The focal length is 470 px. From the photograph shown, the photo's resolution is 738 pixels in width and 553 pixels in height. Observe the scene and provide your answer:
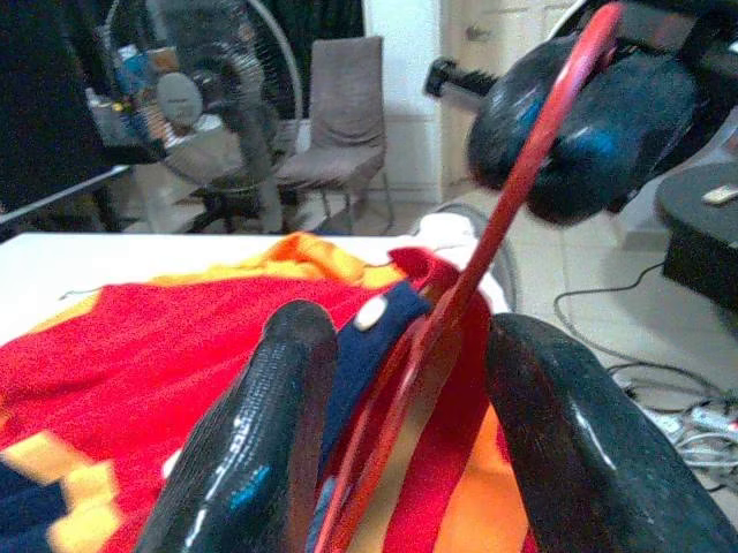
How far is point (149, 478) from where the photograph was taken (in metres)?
0.22

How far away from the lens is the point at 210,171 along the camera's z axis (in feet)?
3.46

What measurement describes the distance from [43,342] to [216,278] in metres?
0.14

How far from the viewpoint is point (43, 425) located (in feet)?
0.87

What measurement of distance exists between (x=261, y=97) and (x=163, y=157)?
0.26m

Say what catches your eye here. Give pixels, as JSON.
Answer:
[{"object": "red hanger", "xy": [507, 206]}]

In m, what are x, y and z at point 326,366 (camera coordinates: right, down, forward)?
(-0.008, 0.017, 0.089)

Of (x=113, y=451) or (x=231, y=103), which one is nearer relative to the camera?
(x=113, y=451)

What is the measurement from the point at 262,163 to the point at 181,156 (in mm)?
177

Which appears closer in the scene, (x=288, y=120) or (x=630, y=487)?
(x=630, y=487)

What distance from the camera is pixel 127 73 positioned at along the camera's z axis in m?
0.95

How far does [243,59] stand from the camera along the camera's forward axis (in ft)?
3.09

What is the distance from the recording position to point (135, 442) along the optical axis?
9.79 inches

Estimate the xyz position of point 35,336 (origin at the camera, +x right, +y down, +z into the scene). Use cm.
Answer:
(-22.3, 4.0, 30.7)

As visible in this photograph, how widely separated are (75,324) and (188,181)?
2.509 ft

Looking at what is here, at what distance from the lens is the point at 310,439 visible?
0.07m

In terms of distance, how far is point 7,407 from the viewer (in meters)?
0.29
